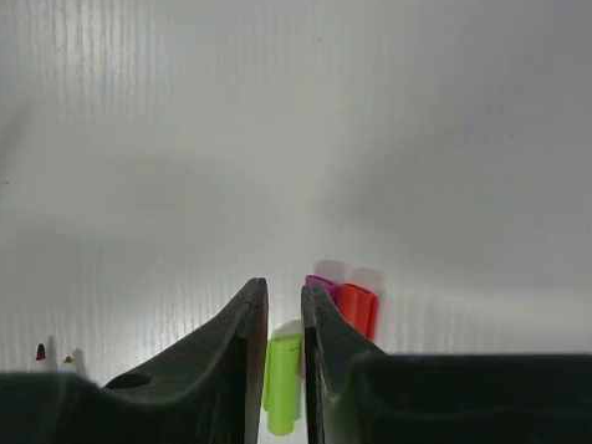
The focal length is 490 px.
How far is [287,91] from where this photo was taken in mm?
186

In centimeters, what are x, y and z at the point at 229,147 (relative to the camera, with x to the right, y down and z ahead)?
(-2.6, -2.9, 19.3)

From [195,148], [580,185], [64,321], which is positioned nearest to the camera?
[580,185]

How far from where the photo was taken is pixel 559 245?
0.578 feet

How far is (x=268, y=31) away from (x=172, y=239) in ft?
0.30

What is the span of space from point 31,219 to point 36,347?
0.06m

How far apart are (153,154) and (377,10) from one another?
10.2cm

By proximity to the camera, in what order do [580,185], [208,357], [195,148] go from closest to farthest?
[208,357] → [580,185] → [195,148]

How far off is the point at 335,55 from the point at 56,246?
14.2 cm

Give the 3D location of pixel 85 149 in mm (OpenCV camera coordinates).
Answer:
(-87, -30, 204)

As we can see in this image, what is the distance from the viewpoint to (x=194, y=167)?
19.6 centimetres

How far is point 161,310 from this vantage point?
0.682ft

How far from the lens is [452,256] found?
18.4cm

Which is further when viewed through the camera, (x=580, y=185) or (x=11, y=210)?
(x=11, y=210)

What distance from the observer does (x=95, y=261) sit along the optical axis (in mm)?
210

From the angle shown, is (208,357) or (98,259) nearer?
(208,357)

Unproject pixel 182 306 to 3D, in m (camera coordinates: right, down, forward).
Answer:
(-0.048, 0.036, 0.206)

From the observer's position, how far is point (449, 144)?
17.8 cm

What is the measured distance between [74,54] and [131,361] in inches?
5.16

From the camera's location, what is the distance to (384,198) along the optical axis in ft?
0.61

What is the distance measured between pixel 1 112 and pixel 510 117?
20.4 cm

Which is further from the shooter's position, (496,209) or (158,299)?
(158,299)

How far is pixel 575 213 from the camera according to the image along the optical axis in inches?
6.84
